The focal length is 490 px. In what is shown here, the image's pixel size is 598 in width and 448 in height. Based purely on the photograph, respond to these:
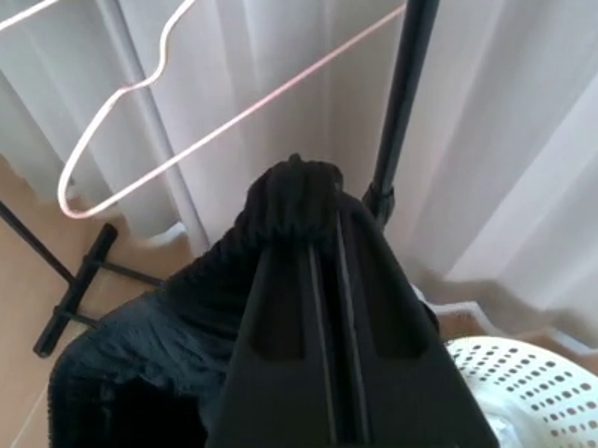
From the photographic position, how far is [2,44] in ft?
2.863

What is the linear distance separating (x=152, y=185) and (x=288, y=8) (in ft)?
2.266

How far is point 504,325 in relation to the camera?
1.232 m

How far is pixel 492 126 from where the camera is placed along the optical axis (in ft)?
2.346

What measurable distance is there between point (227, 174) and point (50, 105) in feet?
1.344

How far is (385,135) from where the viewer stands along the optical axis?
0.386 metres

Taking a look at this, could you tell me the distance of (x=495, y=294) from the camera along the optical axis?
1.154 m

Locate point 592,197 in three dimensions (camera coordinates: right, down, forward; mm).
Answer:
(457, -42, 763)

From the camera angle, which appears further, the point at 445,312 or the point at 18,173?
the point at 18,173

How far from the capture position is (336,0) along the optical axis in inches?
24.25

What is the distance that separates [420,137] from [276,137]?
0.803ft

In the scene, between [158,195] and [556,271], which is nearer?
[556,271]

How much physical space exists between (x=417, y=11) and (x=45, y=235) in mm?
1424

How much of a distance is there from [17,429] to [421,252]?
3.471 feet

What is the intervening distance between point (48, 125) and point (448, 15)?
89.9 cm

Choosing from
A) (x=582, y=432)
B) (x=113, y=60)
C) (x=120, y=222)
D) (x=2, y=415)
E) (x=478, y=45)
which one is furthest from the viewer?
(x=120, y=222)

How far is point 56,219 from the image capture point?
4.789 ft

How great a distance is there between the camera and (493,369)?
1.047 m

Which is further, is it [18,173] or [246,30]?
[18,173]

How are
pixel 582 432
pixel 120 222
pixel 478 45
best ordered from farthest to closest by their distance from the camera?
pixel 120 222
pixel 582 432
pixel 478 45

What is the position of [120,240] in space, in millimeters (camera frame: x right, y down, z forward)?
(-525, 49, 1418)

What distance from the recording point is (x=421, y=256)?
1.127 meters

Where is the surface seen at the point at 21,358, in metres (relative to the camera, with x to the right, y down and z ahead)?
(-0.723, 0.353, 1.234)
